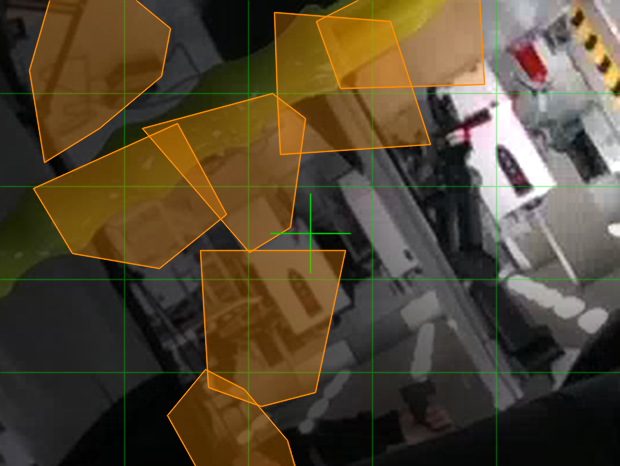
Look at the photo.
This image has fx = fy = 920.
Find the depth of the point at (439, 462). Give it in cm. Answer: 40.4 cm
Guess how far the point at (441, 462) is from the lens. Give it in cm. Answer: 40.4 cm
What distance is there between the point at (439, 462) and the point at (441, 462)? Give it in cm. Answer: 0.1 cm
